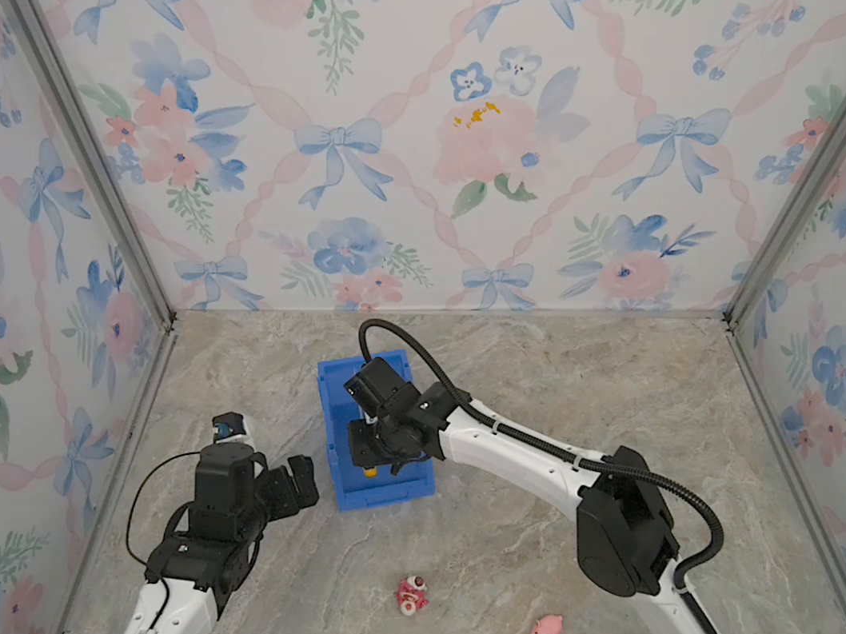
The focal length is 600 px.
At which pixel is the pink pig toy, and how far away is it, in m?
(546, 630), 0.823 m
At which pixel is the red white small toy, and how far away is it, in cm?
(411, 596), 82.9 cm
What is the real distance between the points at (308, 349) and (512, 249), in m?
0.44
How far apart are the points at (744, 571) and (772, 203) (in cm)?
63.1
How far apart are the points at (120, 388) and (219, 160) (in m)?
0.45
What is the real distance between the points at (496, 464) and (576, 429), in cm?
46.2
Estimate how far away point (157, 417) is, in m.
1.07
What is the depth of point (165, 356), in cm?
119.2
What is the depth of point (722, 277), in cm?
119.3
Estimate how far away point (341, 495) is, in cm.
90.2
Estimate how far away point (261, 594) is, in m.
0.88
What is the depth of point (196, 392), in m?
1.11
